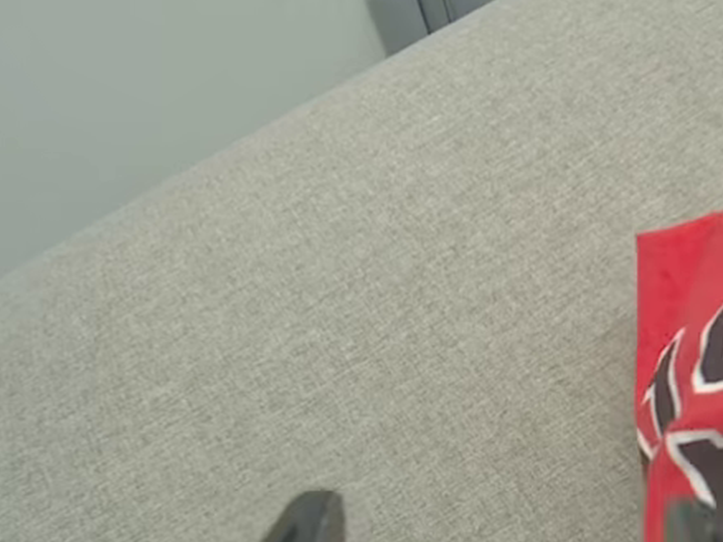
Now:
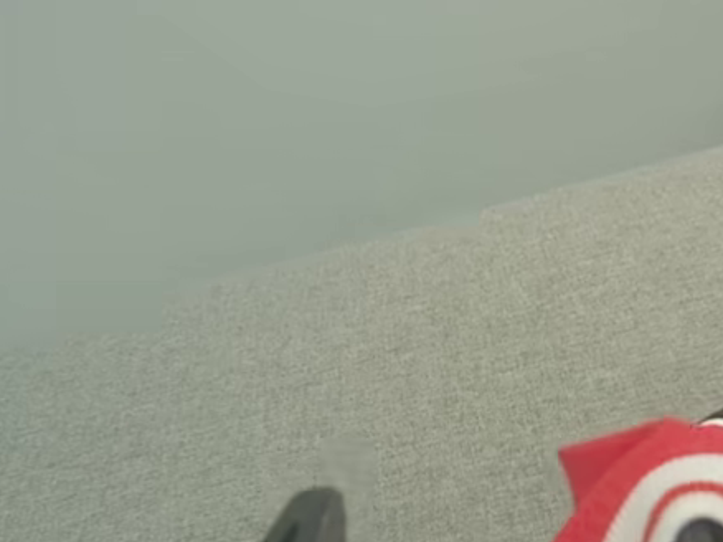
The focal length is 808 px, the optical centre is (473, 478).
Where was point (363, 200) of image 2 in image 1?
[16, 241]
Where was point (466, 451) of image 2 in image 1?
[41, 509]
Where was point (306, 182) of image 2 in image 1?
out of view
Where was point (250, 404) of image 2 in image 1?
out of view
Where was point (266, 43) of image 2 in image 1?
out of view
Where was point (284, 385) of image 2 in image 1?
out of view
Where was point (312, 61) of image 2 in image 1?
out of view
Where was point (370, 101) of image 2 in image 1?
out of view
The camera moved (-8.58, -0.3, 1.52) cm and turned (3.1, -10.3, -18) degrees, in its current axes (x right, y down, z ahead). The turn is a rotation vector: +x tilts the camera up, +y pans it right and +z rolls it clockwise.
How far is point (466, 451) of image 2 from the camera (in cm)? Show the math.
Same point in image 1: (41, 509)
Lens distortion: small
Corrected for the turn = (41, 509) rotated by (-3.1, 10.3, 18) degrees = (215, 445)
Disparity in x = 215 - 466 = -251 px
Pixels from centre = 215 - 473 = -258 px
Depth = (focal length * move right - pixels from centre * move ahead) / disparity = (808 * (-8.58) - (-258) * 1.52) / (-251) = (-6932.64 - (-392.16)) / (-251) = -6540.48 / (-251) = 26.1 cm
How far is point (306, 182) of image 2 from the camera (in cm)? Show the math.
Same point in image 1: out of view, so can't triangulate
Depth ≈ 69.3 cm
